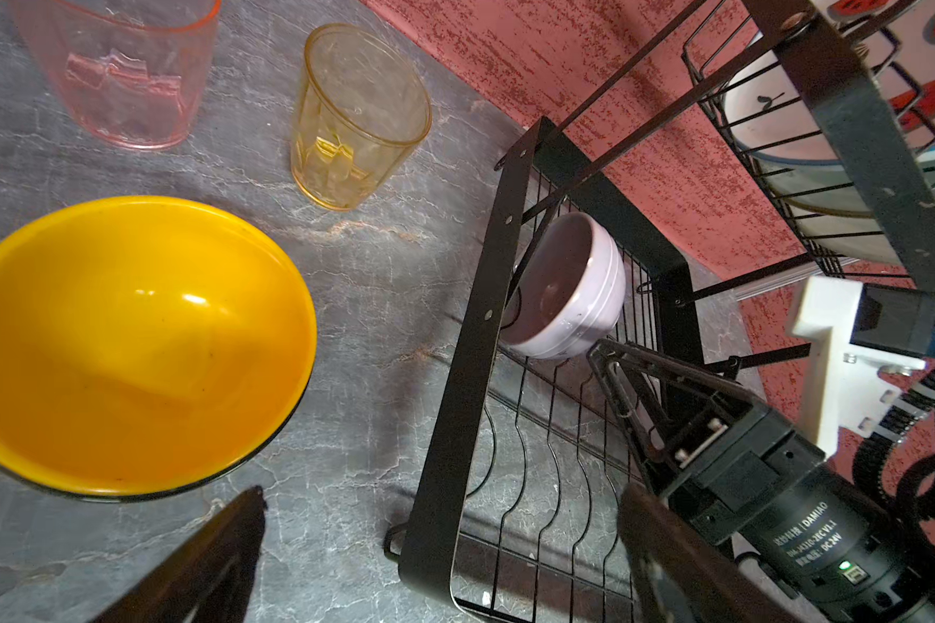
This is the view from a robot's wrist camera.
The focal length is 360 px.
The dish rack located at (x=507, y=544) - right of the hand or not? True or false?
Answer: true
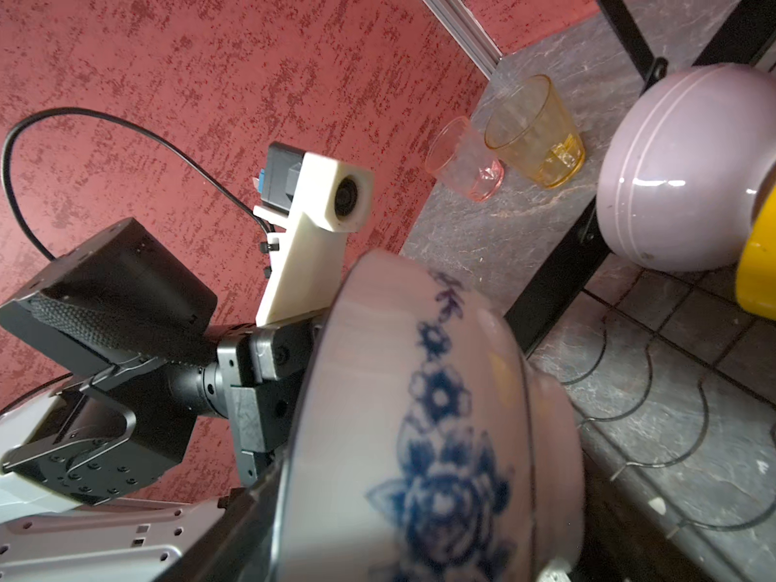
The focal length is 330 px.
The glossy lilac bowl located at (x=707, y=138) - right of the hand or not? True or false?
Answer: true
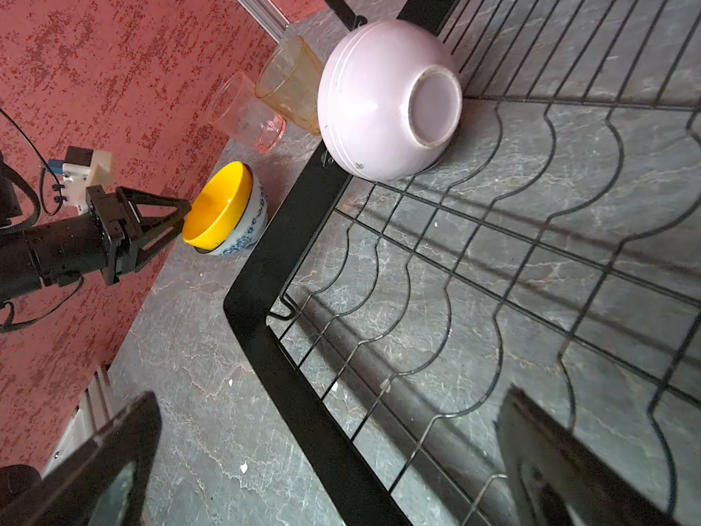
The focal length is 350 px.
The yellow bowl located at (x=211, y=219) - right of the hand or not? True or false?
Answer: false
